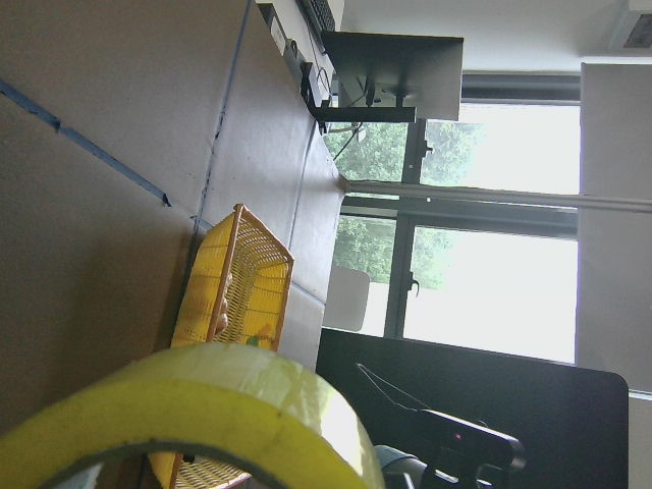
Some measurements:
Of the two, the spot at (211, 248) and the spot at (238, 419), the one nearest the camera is the spot at (238, 419).
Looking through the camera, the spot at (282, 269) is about 92.2 centimetres away.
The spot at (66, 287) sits 47.1 centimetres from the camera.
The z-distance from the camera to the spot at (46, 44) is 42.1 centimetres.
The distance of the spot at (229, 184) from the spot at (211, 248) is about 15.4 centimetres.
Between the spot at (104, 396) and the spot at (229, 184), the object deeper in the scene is the spot at (229, 184).
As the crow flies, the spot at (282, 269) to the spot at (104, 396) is 80.6 centimetres.
